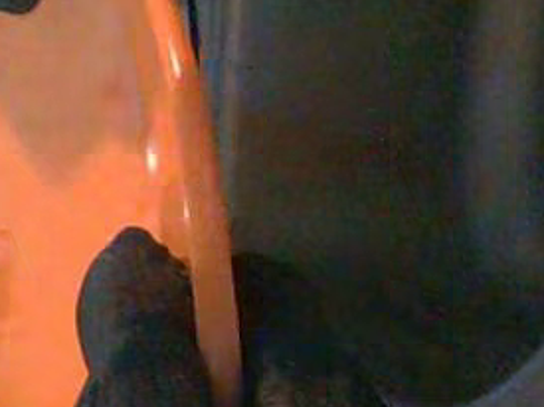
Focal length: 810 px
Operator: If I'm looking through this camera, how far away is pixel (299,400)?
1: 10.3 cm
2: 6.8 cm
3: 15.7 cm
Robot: 2
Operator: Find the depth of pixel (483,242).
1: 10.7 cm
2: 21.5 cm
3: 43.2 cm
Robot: 3
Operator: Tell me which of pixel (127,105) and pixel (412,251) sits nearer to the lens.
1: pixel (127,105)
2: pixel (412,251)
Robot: 1
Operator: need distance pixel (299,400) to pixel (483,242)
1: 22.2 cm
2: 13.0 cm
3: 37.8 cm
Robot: 3
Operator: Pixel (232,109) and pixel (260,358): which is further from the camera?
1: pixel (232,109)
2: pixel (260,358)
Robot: 1
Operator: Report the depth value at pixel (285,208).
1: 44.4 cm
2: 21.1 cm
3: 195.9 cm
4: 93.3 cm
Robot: 1
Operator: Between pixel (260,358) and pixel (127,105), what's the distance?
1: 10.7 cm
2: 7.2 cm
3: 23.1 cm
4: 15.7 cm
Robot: 2
